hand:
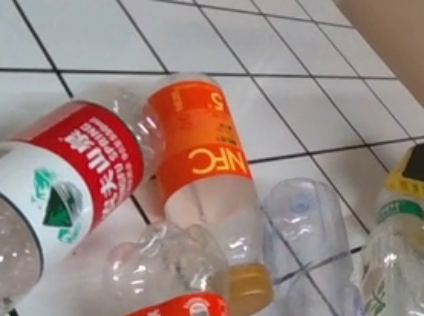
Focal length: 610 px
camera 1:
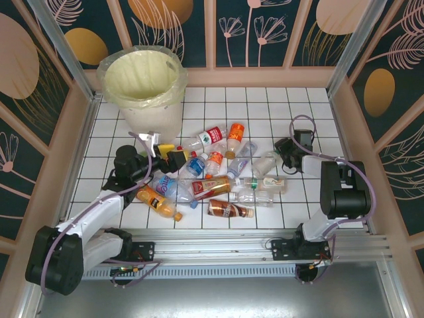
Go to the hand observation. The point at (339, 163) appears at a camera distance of 555 mm.
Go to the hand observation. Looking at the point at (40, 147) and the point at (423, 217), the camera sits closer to the point at (40, 147).
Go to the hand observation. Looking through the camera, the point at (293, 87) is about 613 mm away.
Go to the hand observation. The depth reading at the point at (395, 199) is 483 mm.
